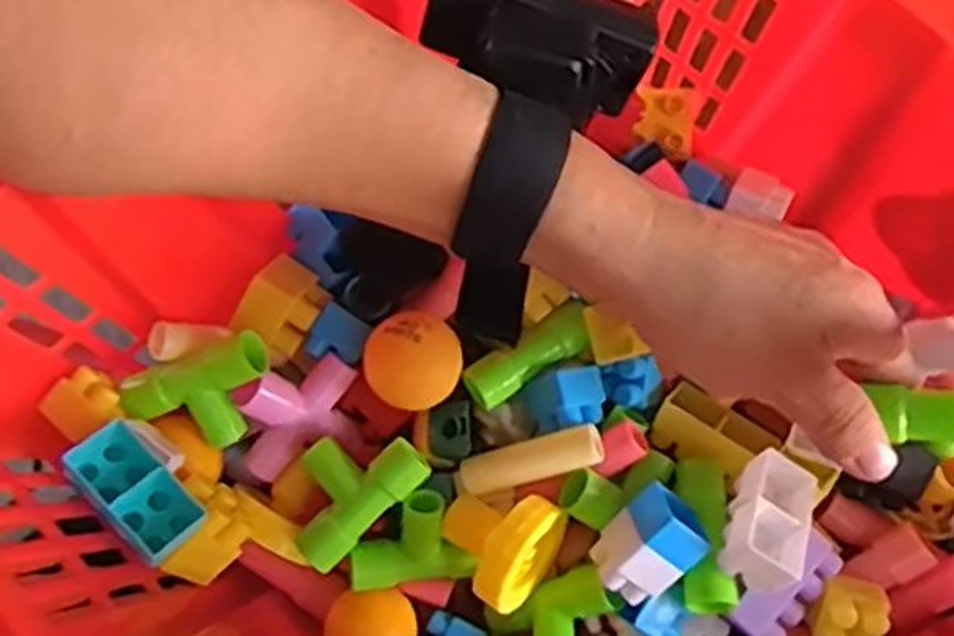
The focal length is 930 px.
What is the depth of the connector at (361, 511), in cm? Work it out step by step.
Edges: (298, 551), (411, 443)
Physical size ≈ 6.1 cm
Size in the image = √((411 - 298)² + (551 - 443)²) = 156 px
Depth = focal length · physical size / size in the image = 930 · 6.1 / 156 = 36.4 cm
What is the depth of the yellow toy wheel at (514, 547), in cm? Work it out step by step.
Edges: (554, 504), (483, 601)
Physical size ≈ 4.6 cm
Size in the image = √((554 - 483)² + (601 - 504)²) = 120 px
Depth = focal length · physical size / size in the image = 930 · 4.6 / 120 = 35.6 cm
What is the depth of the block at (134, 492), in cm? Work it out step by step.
Edges: (93, 433), (189, 538)
Physical size ≈ 5.0 cm
Size in the image = √((189 - 93)² + (538 - 433)²) = 142 px
Depth = focal length · physical size / size in the image = 930 · 5.0 / 142 = 32.7 cm
